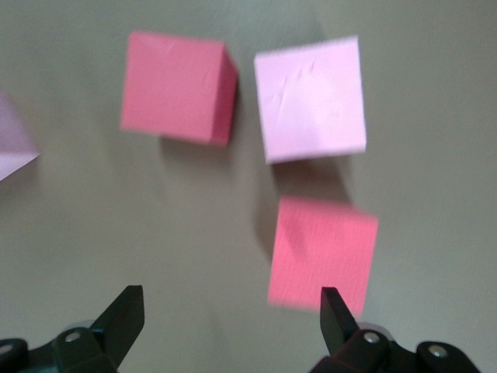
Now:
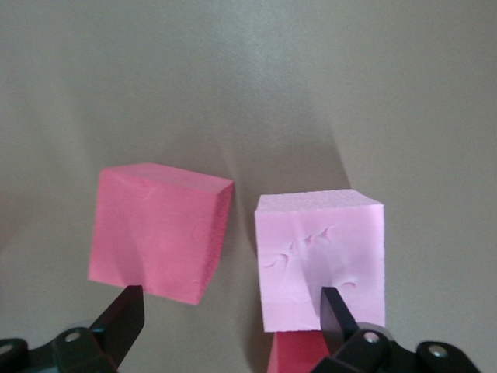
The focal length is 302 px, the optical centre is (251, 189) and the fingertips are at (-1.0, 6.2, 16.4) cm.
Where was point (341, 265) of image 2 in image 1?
[325, 96]
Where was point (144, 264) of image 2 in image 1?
[165, 109]
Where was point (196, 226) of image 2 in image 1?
[206, 73]
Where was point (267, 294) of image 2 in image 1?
[268, 127]
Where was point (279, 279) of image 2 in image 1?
[276, 112]
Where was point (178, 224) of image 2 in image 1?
[193, 73]
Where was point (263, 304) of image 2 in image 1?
[265, 135]
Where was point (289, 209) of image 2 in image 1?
[281, 54]
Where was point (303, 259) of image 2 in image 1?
[295, 93]
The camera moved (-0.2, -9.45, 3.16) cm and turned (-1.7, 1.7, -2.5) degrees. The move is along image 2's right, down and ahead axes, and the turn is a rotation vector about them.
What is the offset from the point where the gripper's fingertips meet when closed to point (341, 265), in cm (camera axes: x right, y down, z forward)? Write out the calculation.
In image 1: (325, 96)
Lens distortion: small
Without the rotation = (325, 96) rotated by (1.7, -1.7, 2.5) degrees = (320, 90)
Shift in y = 90 - 265 = -175 px
Pixels from centre = 90 - 189 = -99 px
Depth = (focal length * move down - pixels from centre * move ahead) / shift = (302 * (-9.45) - (-99) * 3.16) / (-175) = (-2853.9 - (-312.84)) / (-175) = -2541.06 / (-175) = 14.5 cm
Right of the camera = (x - centre x) * depth / focal length = (341 - 251) * 14.5 / 302 = 4.3 cm
Down from the camera = (y - centre y) * depth / focal length = (265 - 189) * 14.5 / 302 = 3.6 cm
From the fingertips = (right, down, depth) - fingertips = (4.3, 3.6, 14.5) - (-1.0, 6.2, 16.4) = (5.3, -2.6, -1.9) cm
If I closed now, would that point be between the fingertips? no
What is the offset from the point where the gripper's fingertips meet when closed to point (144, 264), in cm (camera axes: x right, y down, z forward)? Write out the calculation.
In image 1: (165, 109)
Lens distortion: small
Without the rotation = (165, 109) rotated by (1.7, -1.7, 2.5) degrees = (158, 95)
Shift in y = 95 - 264 = -169 px
Pixels from centre = 95 - 189 = -94 px
Depth = (focal length * move down - pixels from centre * move ahead) / shift = (302 * (-9.45) - (-94) * 3.16) / (-169) = (-2853.9 - (-297.04)) / (-169) = -2556.86 / (-169) = 15.1 cm
Right of the camera = (x - centre x) * depth / focal length = (144 - 251) * 15.1 / 302 = -5.4 cm
Down from the camera = (y - centre y) * depth / focal length = (264 - 189) * 15.1 / 302 = 3.8 cm
From the fingertips = (right, down, depth) - fingertips = (-5.4, 3.8, 15.1) - (-1.0, 6.2, 16.4) = (-4.4, -2.4, -1.3) cm
If I closed now, would that point be between the fingertips? no
